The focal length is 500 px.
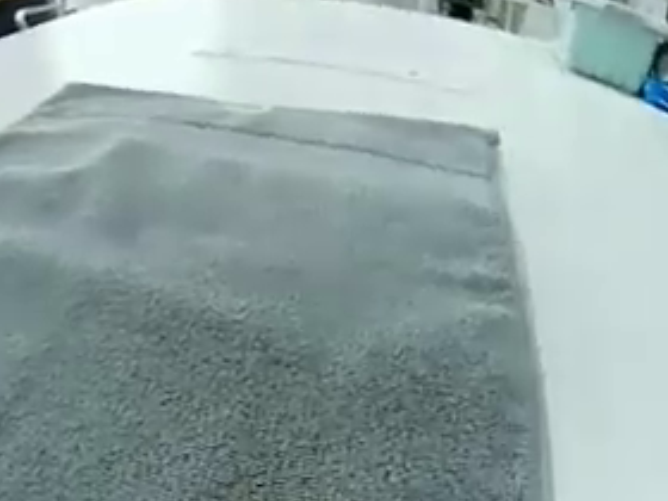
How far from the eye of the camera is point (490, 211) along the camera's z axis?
262mm

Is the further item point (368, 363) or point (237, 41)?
point (237, 41)

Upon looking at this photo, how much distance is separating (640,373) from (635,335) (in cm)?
2.5

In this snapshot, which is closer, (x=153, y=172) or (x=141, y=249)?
(x=141, y=249)

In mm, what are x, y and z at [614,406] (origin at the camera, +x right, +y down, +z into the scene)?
(108, 54, 163)

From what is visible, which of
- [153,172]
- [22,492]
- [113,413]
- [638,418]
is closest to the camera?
[22,492]

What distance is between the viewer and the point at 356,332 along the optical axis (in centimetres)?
17.2

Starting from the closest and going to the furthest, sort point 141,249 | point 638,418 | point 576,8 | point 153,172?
point 638,418 < point 141,249 < point 153,172 < point 576,8

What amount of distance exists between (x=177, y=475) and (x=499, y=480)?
0.302 ft

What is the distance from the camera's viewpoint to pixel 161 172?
10.14 inches

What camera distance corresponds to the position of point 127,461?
121 millimetres

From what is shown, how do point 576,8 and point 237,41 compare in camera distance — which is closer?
point 237,41

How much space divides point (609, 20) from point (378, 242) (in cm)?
68.3

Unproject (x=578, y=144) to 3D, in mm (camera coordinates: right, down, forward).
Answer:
(214, -96, 397)

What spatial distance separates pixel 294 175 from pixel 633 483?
0.21 metres

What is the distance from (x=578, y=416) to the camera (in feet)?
0.52

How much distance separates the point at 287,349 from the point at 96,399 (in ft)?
0.21

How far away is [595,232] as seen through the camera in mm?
270

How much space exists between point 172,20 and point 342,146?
1.799ft

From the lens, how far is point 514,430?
0.479 feet

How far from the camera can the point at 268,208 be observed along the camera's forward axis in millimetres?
237

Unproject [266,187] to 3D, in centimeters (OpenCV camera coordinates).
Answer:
(-3.4, -3.2, 25.4)

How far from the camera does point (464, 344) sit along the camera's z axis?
17.3 cm
